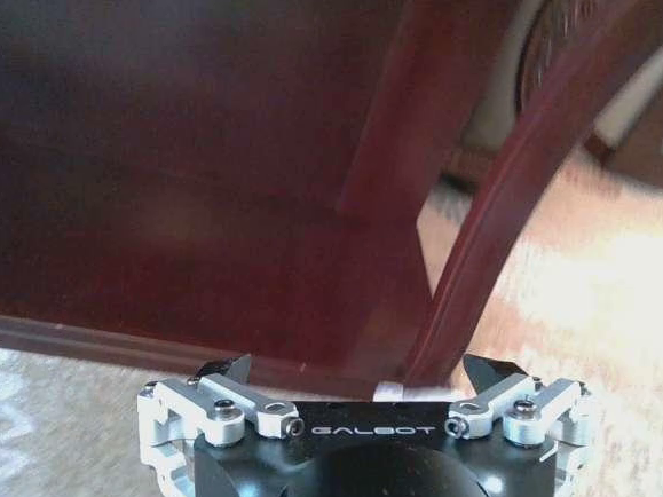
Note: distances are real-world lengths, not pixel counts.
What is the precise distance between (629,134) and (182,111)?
68.71 inches

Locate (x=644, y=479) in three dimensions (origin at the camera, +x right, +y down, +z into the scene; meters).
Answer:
(0.543, 0.401, 0.755)

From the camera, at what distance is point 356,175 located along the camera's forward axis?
3.041 ft

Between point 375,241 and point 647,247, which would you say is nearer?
point 375,241

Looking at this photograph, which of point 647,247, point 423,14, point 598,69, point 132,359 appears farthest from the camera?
point 647,247

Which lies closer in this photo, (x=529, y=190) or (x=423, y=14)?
(x=529, y=190)

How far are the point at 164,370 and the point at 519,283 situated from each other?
0.843 meters

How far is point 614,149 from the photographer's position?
1.826 m

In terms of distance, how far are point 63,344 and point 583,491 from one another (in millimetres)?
806

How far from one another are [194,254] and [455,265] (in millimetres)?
438

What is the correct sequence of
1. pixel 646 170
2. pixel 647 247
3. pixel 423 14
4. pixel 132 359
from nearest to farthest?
1. pixel 132 359
2. pixel 423 14
3. pixel 647 247
4. pixel 646 170

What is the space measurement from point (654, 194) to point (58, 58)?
207.5cm

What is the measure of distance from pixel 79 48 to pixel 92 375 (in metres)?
0.543

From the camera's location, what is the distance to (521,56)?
43.34 inches

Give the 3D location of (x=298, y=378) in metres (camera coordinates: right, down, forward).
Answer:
(-0.050, 0.199, 0.679)

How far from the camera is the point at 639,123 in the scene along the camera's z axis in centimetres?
172.6

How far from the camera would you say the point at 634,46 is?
410mm

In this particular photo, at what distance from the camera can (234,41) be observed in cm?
76.6

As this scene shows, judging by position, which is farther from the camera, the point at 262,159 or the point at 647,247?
the point at 647,247

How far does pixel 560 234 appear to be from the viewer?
1.347 meters

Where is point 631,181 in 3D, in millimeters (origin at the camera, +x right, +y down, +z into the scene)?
(1249, -279, 1841)

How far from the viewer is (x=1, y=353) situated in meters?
0.618

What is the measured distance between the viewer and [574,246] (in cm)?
131.3
